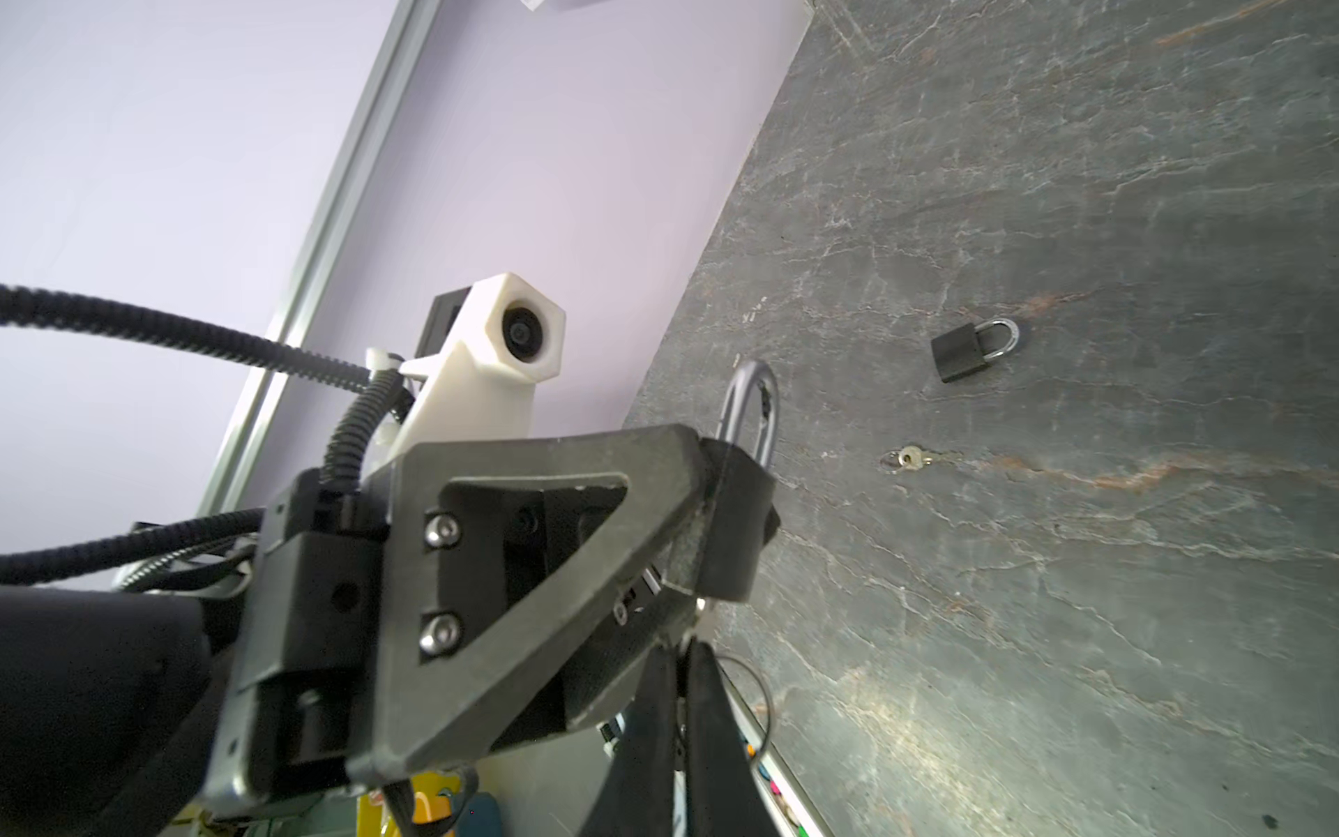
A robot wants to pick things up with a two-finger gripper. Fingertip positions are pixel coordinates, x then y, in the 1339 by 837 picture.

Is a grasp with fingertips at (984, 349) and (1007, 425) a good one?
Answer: No

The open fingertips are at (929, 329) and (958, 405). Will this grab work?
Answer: Yes

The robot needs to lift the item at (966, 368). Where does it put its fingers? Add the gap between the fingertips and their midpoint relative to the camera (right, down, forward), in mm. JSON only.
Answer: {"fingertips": [[967, 317], [991, 384]], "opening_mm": 53, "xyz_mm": [205, -34, 320]}

